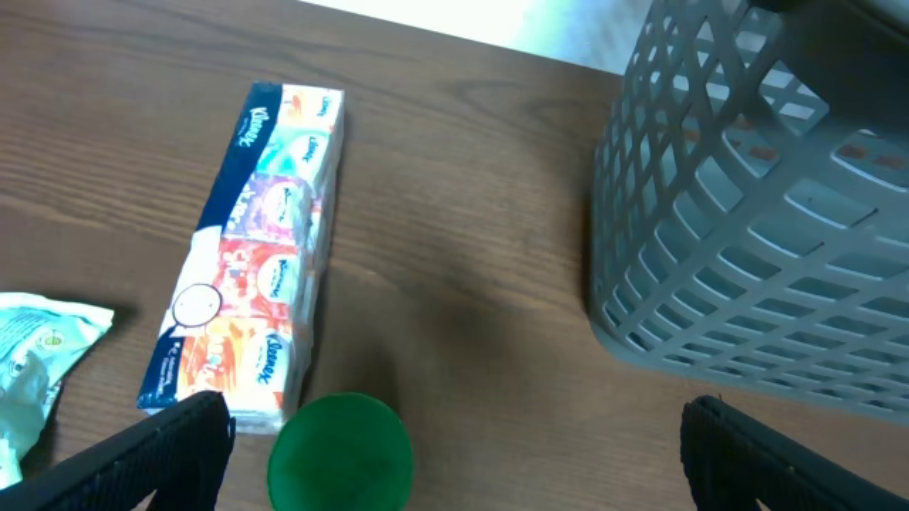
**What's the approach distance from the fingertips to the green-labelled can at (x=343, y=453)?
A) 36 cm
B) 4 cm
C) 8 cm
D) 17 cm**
C

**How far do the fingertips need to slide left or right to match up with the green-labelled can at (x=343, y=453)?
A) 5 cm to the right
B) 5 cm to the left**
B

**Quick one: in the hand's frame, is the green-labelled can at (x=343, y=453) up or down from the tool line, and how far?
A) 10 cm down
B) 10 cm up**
A

